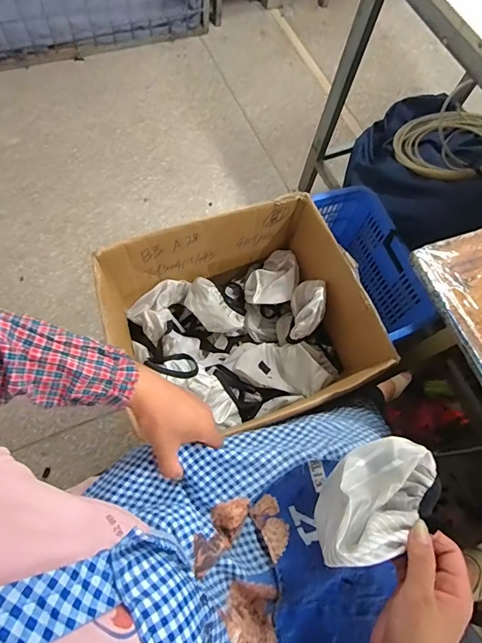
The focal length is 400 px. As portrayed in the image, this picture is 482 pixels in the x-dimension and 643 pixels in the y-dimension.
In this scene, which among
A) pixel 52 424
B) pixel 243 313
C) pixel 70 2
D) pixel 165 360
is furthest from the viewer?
pixel 70 2

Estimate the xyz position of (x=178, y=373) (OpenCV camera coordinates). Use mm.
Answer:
(-106, 88, 675)

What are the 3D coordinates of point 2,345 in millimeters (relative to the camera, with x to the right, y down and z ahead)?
(-201, 20, 335)

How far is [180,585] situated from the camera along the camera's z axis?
263 mm

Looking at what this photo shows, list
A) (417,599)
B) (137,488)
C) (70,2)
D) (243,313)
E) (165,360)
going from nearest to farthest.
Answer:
(417,599) < (137,488) < (165,360) < (243,313) < (70,2)

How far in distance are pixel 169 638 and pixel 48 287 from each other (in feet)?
3.85

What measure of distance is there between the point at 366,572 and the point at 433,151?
46.95 inches

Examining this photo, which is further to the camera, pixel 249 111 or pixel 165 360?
pixel 249 111

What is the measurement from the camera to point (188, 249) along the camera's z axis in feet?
2.33

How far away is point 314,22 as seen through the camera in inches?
72.64

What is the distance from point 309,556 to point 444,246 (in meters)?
0.39

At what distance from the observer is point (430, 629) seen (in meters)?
0.32

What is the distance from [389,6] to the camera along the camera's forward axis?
189.1 cm

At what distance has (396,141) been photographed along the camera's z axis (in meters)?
1.26

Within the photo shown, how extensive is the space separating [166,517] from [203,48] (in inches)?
72.57

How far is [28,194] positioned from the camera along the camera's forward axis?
1.34 meters

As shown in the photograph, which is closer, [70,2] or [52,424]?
[52,424]

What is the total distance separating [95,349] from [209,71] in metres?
1.62

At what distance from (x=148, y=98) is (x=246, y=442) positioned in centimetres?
148.9

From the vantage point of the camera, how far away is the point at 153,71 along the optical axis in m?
1.59

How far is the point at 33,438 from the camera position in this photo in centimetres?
109.0

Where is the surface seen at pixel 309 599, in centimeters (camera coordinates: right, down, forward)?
(7.6, 31.2, 44.7)

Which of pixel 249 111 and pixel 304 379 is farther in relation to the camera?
pixel 249 111
